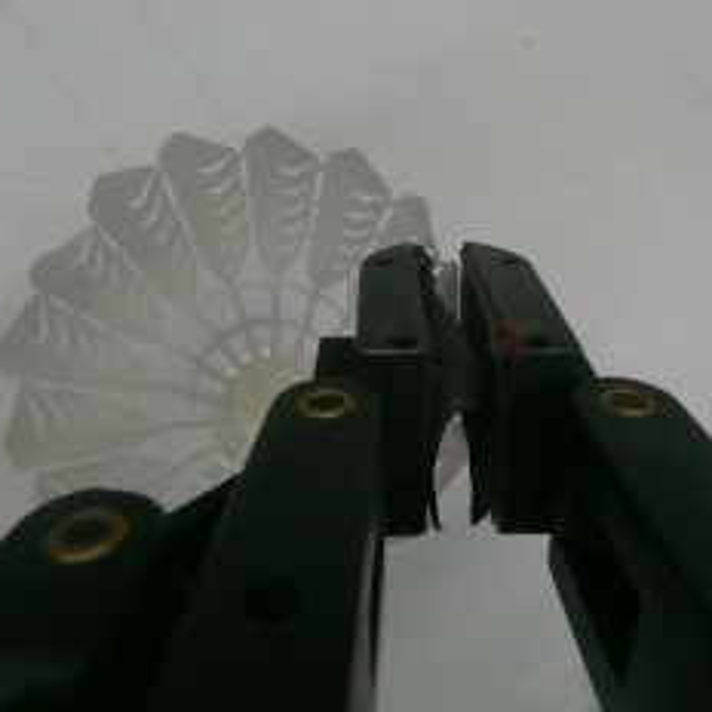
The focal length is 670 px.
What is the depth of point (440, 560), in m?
0.159
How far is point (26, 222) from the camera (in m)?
0.167
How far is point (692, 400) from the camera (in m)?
0.175
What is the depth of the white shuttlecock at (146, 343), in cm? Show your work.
Actual span ≈ 10.5 cm
Endpoints: (31, 470), (317, 157)
Span in the image = sqrt((317 - 31)^2 + (470 - 157)^2) = 424 px
Depth = focal length * actual span / span in the image = 670 * 10.5 / 424 = 16.6 cm
